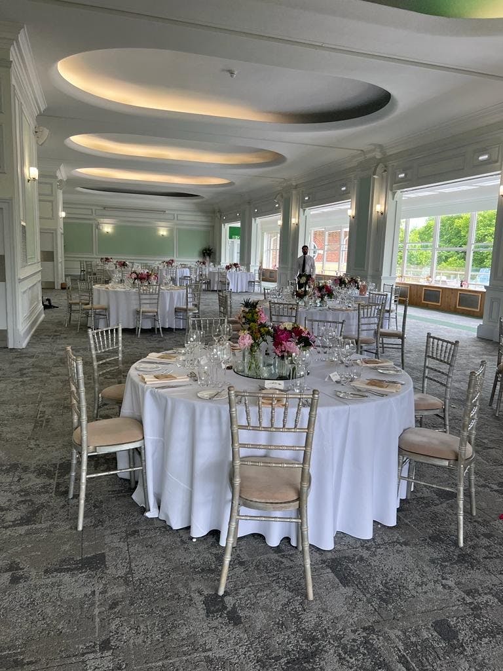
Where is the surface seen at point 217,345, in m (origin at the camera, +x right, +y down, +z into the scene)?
(-0.23, 0.07, 3.22)

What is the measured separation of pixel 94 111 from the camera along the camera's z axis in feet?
28.1

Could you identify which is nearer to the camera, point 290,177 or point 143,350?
point 143,350

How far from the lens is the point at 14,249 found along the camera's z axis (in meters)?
6.80

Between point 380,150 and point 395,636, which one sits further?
point 380,150

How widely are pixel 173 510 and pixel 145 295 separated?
6468 millimetres

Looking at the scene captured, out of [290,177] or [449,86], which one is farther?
[290,177]

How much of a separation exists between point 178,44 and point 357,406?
522cm

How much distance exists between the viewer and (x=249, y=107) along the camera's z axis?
9156mm

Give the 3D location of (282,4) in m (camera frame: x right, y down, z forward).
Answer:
(0.31, -3.27, 4.70)

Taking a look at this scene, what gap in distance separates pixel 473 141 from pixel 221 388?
8.11m

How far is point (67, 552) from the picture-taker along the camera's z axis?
8.15 ft

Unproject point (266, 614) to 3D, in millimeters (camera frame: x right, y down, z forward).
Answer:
(68, 1226, 2092)

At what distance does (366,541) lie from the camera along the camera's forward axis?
105 inches

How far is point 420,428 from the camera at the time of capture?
3041 millimetres

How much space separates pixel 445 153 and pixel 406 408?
7.94m

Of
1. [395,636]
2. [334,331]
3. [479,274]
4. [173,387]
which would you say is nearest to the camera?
[395,636]

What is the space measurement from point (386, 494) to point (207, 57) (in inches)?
257

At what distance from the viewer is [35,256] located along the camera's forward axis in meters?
9.23

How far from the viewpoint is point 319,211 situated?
2138 cm

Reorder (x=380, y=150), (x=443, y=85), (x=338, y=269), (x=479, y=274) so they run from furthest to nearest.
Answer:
(x=338, y=269) > (x=479, y=274) > (x=380, y=150) > (x=443, y=85)

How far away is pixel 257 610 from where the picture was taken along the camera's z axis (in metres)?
2.11

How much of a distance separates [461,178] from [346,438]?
8.06m
